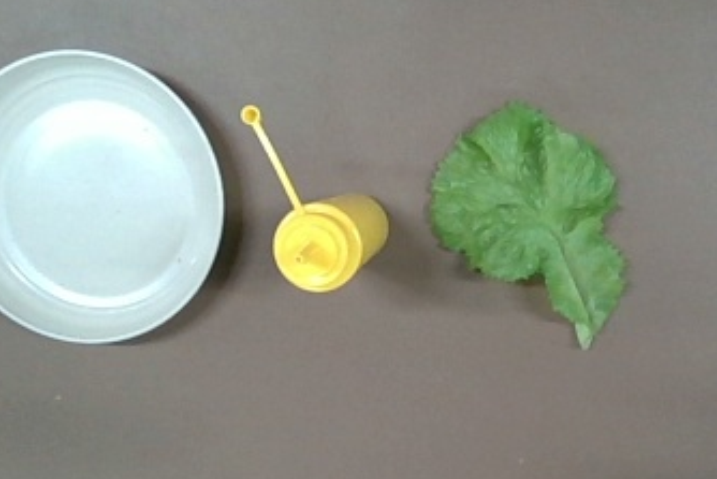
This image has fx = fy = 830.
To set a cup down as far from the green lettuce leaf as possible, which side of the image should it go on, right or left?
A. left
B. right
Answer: A. left
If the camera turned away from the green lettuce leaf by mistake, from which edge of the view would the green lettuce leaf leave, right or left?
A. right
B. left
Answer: A. right
